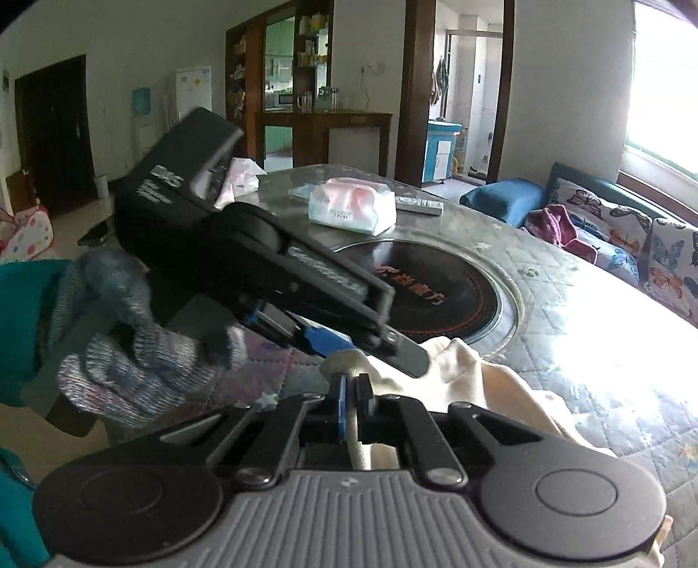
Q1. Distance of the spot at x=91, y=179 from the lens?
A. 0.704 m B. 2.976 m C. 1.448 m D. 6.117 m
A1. B

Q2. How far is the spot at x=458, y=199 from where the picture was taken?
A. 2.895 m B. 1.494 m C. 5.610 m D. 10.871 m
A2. A

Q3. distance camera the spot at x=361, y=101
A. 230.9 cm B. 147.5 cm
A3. A

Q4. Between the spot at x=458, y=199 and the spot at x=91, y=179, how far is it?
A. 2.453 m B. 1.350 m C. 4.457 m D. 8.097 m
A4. C

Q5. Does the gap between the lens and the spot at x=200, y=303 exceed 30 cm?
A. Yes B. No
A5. B

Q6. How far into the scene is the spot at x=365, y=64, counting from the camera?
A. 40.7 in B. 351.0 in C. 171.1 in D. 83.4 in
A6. D

